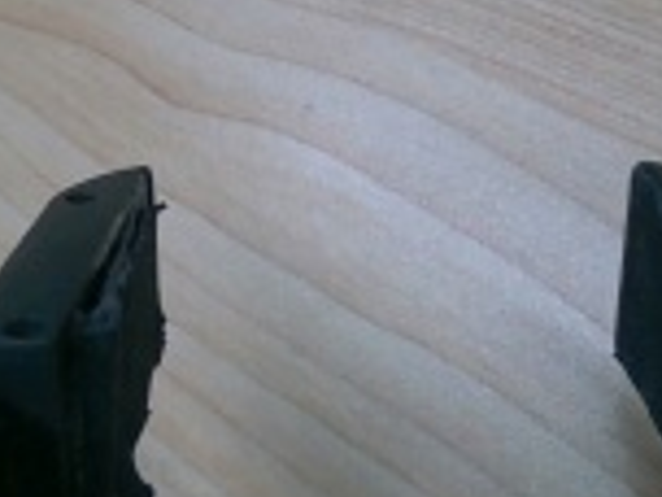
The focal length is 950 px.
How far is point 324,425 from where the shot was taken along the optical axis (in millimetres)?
123

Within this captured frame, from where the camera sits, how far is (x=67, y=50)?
0.17m

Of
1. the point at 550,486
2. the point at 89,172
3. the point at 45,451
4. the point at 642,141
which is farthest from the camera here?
the point at 89,172

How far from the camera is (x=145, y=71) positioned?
0.17 metres

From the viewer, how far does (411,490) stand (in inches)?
4.57

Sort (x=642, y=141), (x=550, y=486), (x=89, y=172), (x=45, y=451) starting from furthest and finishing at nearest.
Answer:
(x=89, y=172) → (x=642, y=141) → (x=550, y=486) → (x=45, y=451)

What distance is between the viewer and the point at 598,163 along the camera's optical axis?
134 mm

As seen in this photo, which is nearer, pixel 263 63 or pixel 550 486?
pixel 550 486

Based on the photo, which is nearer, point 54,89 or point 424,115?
point 424,115

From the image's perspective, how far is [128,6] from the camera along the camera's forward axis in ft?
0.58

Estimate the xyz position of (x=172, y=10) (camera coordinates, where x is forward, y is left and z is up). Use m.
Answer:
(0.173, 0.030, 0.044)

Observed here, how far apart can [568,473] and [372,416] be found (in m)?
0.03

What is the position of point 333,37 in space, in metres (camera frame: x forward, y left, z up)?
(0.160, 0.000, 0.036)

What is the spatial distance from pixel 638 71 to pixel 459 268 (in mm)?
42

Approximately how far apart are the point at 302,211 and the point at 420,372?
32 mm

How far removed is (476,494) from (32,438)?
2.42 inches

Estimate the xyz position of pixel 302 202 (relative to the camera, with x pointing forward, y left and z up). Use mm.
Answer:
(142, 4, 7)

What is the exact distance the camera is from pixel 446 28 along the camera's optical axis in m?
0.15

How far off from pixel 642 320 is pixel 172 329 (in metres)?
0.07

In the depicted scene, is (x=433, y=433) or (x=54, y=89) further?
(x=54, y=89)

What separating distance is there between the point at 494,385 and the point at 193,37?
0.09m

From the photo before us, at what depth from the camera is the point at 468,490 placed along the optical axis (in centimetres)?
11.4

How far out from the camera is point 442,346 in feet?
0.41
